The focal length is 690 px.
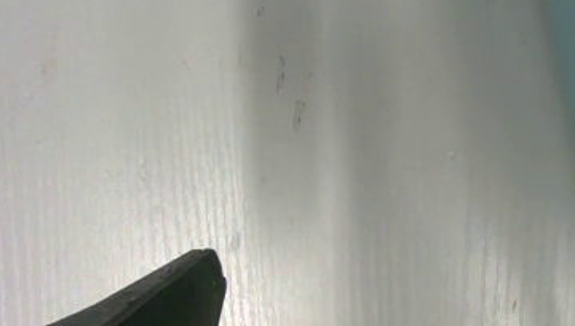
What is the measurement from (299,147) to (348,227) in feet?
0.115

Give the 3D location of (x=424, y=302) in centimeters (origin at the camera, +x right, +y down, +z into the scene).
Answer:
(5.3, 5.4, 26.1)

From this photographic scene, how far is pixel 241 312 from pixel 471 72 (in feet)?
0.408

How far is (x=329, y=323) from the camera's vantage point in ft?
0.868

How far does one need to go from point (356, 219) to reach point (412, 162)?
0.099 ft

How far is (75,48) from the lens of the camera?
0.851 feet

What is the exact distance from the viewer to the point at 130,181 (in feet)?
0.863

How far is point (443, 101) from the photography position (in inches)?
9.92

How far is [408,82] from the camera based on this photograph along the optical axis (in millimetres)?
252

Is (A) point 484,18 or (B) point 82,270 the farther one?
(B) point 82,270

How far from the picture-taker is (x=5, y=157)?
0.265 m

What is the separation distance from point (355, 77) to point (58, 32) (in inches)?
4.08

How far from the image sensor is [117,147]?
262mm

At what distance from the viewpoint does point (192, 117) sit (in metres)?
0.259

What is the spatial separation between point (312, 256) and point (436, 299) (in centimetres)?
5.1

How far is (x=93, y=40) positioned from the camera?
259 millimetres

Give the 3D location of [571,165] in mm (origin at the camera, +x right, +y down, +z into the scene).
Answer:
(109, 1, 251)

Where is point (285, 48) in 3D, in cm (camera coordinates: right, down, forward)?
(0.0, -4.1, 25.4)

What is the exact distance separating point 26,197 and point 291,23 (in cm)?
11.2
